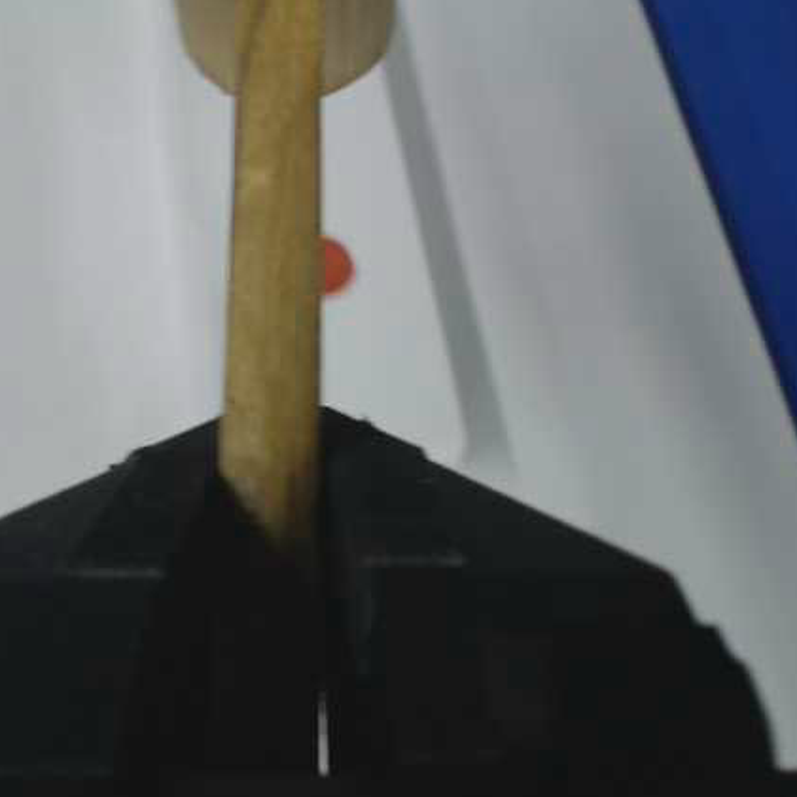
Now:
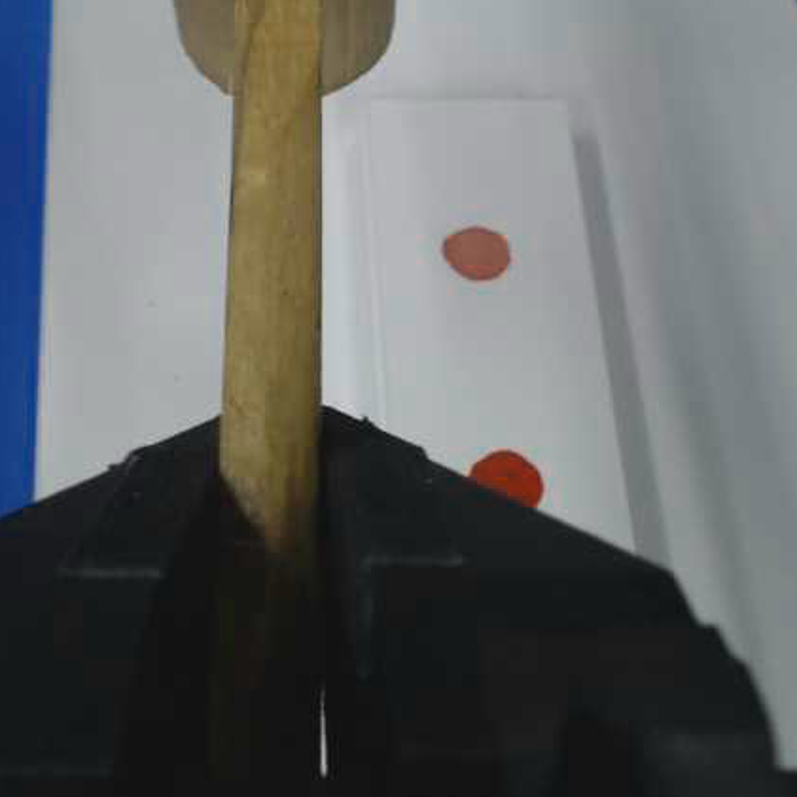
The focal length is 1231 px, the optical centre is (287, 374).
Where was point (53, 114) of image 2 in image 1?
out of view
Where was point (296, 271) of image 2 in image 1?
moved
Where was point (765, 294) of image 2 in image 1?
out of view
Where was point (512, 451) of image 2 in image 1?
hidden
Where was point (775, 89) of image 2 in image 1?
out of view
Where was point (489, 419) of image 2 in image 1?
hidden
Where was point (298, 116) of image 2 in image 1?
moved
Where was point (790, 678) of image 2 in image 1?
[549, 231]
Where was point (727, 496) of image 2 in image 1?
[490, 100]
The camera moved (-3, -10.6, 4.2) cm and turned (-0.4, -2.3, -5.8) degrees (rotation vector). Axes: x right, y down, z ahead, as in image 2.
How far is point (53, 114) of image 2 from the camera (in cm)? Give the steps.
Same point in image 1: out of view, so can't triangulate
Depth ~ 35.6 cm
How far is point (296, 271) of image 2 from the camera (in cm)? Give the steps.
Same point in image 1: it moved, so can't triangulate
Depth ~ 13.3 cm
